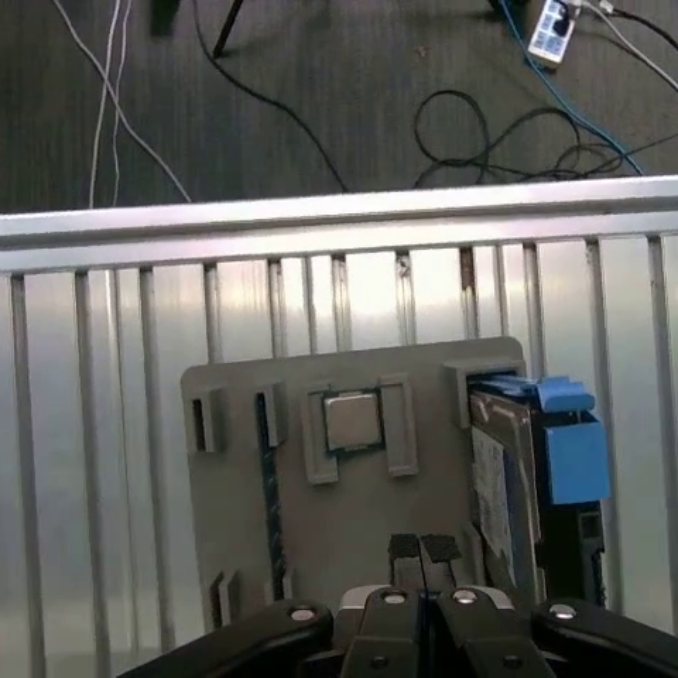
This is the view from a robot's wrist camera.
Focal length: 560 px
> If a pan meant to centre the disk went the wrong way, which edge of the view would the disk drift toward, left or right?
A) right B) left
A
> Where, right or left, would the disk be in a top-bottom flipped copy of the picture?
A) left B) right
B
